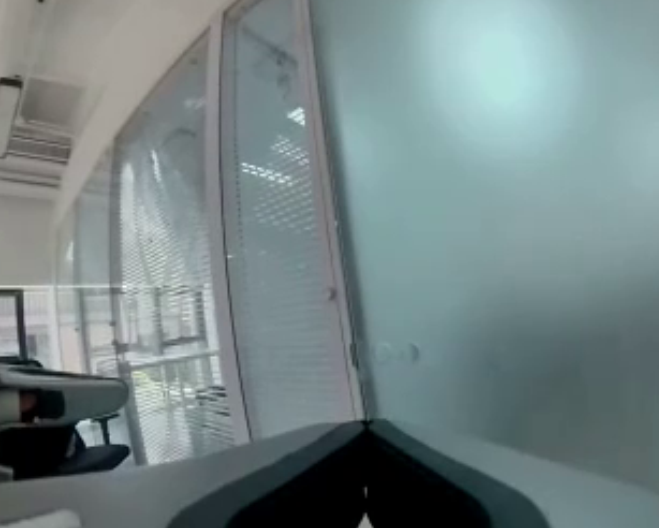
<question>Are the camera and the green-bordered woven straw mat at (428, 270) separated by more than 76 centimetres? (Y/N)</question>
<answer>This image doesn't seem to have a green-bordered woven straw mat in it.</answer>
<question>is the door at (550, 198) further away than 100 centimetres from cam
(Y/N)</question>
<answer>N.</answer>
